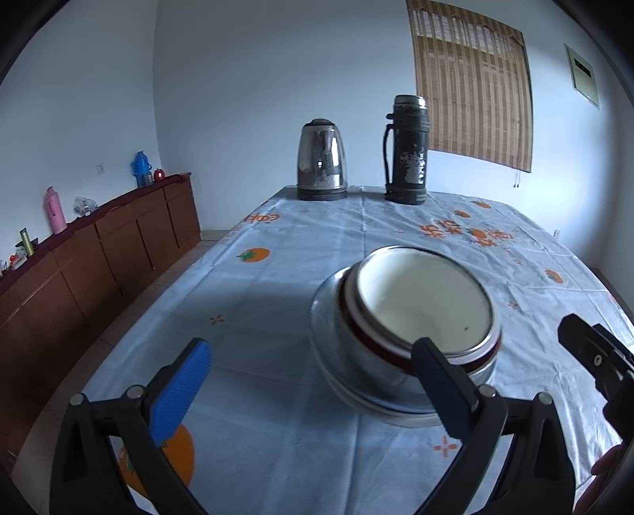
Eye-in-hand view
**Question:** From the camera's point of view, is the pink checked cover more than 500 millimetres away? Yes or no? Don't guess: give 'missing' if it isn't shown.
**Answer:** missing

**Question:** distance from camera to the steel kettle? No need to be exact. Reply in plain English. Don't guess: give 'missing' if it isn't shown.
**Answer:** In camera coordinates, the steel kettle has a depth of 653 millimetres.

